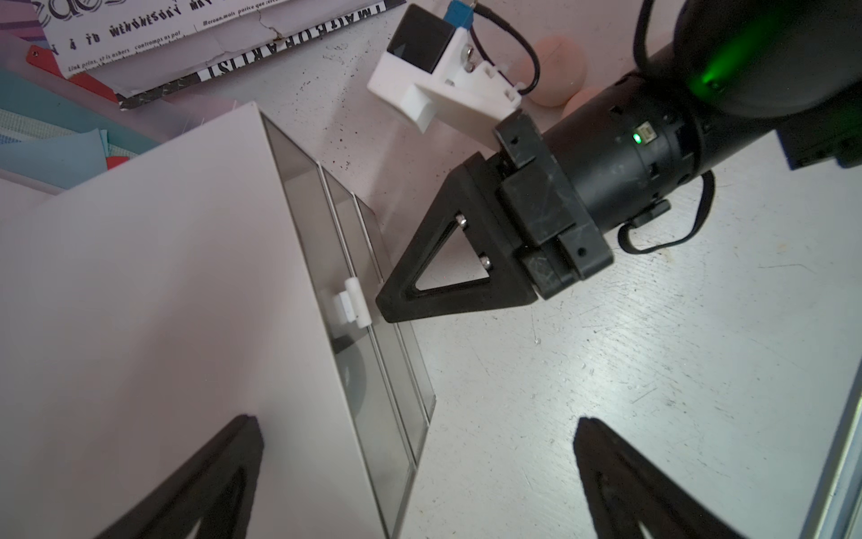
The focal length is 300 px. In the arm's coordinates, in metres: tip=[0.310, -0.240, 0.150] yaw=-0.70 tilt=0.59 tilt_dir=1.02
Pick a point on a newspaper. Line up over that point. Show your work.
Newspaper: pixel (97, 32)
Spot straight below the gripper: (451, 355)
Offset right in the picture ~ -0.232 m
Offset up in the picture ~ 0.211 m
Picture right, in the arm's axes = (cos(yaw), sin(yaw)) = (cos(-0.70), sin(-0.70)) = (0.765, -0.644)
Picture up, in the arm's axes = (-sin(yaw), cos(yaw)) = (0.644, 0.765)
Move = offset right * picture right + offset up * picture up = -0.232 * (0.765, -0.644) + 0.211 * (0.644, 0.765) = (-0.042, 0.311) m
Goal = tip + move = (0.310, -0.240) + (-0.042, 0.311) = (0.268, 0.071) m
Length of the move = sqrt((-0.042)**2 + 0.311**2) = 0.314 m
Lined up to begin with (within 0.02 m)? 0.314 >= 0.02, so no
